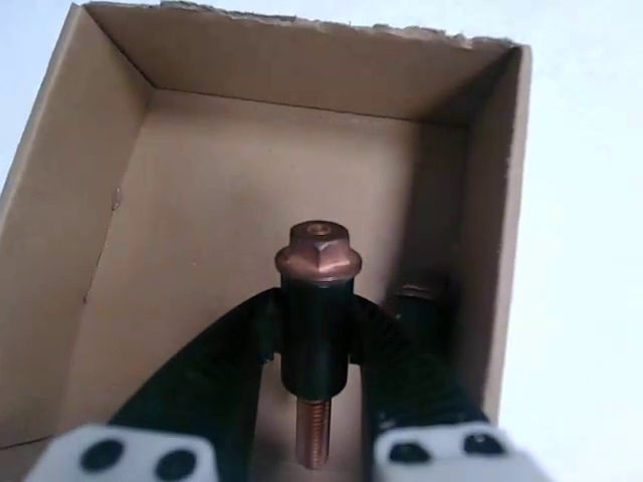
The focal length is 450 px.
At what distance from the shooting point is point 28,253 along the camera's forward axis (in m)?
0.154

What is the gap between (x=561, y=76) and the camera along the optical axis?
194 mm

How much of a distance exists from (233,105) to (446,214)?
105 millimetres

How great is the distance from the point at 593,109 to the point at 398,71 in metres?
0.088

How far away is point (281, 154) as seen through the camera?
19.4cm

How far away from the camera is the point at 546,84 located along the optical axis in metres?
0.194

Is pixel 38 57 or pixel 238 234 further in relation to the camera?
pixel 38 57

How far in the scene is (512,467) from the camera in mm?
73

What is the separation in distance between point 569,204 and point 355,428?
11.9 centimetres

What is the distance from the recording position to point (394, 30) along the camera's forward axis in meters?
0.149

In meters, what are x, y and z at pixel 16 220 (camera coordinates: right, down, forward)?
(-0.103, -0.007, 0.149)

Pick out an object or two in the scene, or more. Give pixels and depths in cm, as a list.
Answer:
- open cardboard box (202, 191): 19.4 cm

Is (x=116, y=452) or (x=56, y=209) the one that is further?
(x=56, y=209)

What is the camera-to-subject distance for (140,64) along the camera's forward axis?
0.640 ft

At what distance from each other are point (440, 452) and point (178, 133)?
0.175 meters

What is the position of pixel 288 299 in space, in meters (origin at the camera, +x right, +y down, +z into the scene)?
(-0.011, 0.016, 0.122)

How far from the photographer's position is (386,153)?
189mm
